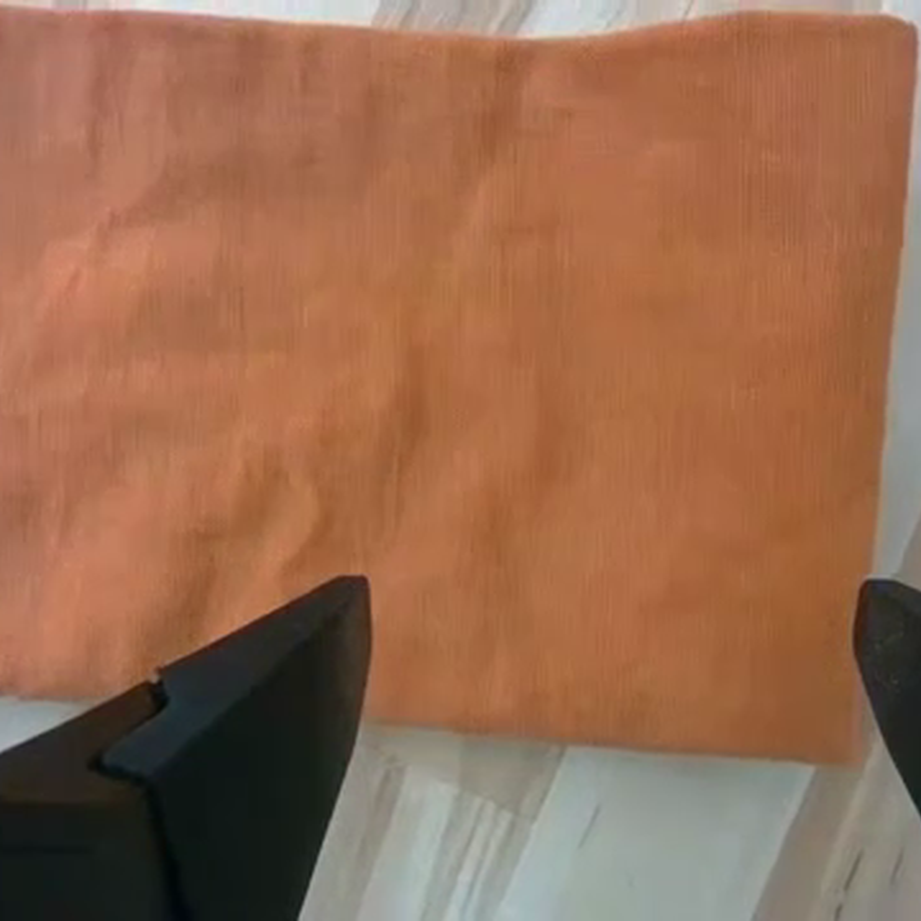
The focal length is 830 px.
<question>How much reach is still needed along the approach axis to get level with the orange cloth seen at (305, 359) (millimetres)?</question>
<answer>49 millimeters</answer>
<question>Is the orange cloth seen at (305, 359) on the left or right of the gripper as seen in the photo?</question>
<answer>Left</answer>
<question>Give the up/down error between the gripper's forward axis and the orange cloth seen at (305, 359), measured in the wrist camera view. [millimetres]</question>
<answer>23 millimeters up</answer>
